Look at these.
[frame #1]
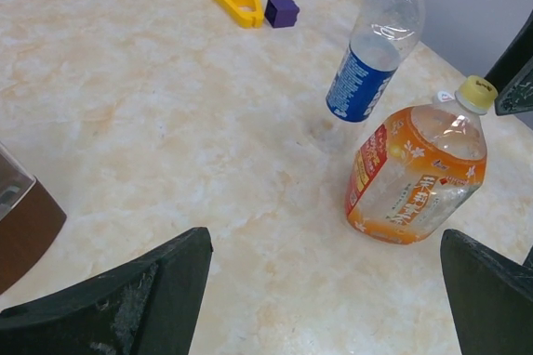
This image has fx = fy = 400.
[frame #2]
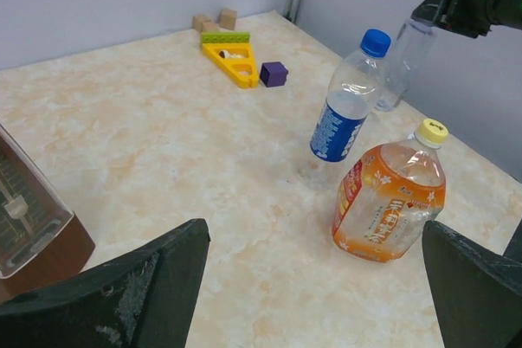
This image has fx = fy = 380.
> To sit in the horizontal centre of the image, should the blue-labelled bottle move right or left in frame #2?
left
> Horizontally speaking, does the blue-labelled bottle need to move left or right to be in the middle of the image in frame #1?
left
